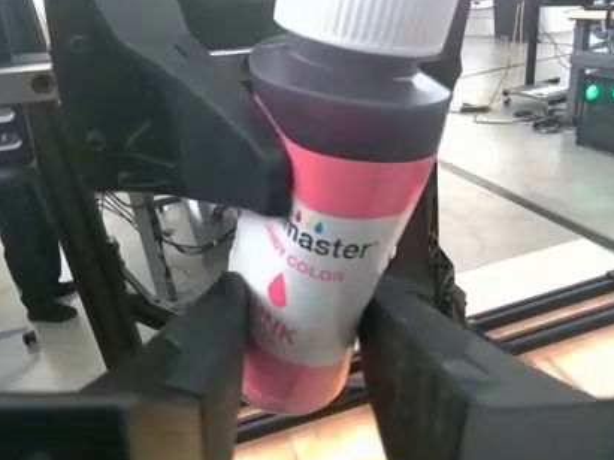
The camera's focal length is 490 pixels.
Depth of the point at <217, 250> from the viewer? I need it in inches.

About 90.6 in

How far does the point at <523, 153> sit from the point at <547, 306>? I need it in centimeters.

About 317.6 cm

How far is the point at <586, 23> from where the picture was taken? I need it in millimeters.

About 3474 mm

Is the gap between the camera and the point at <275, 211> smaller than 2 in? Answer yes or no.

No

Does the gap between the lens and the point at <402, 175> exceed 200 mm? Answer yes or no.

No

